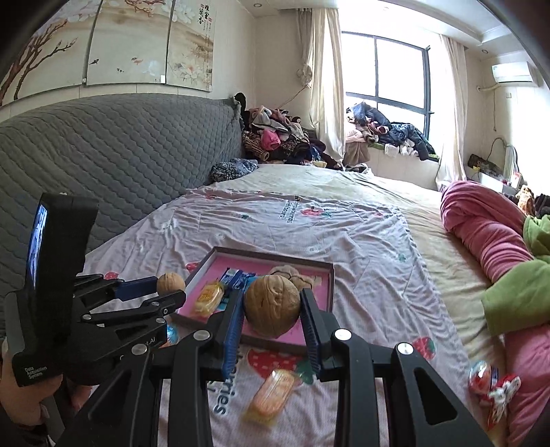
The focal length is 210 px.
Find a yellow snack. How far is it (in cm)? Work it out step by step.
Location: (210, 295)
Edges: (200, 293), (219, 304)
Span in pixels = sqrt((219 - 200)^2 + (304 - 293)^2) = 22 px
True span ≈ 4.2 cm
Depth = focal length * true span / span in pixels = 210 * 4.2 / 22 = 40.1 cm
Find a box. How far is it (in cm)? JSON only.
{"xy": [220, 258], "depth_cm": 53.7}
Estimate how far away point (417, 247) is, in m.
0.579
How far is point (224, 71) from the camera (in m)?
1.515
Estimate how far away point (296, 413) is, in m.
0.218
